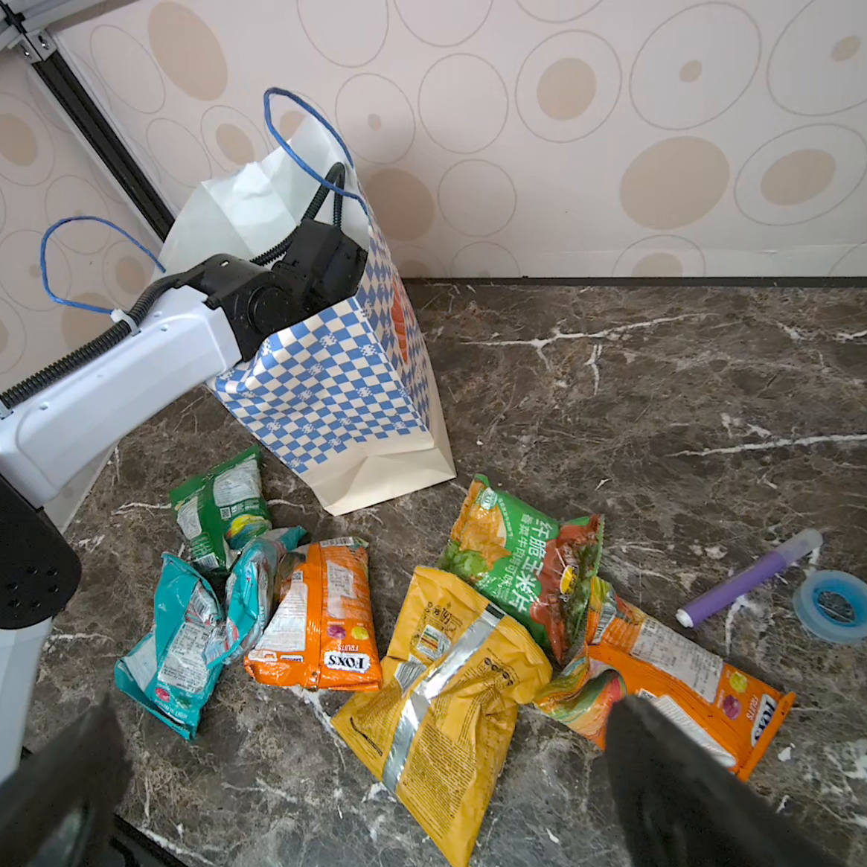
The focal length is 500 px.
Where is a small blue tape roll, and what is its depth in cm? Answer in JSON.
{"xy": [827, 581], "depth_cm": 39.7}
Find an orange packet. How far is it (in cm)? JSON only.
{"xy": [317, 649], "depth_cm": 47.3}
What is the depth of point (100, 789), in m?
0.088
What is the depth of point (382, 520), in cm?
57.8
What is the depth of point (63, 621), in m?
0.657
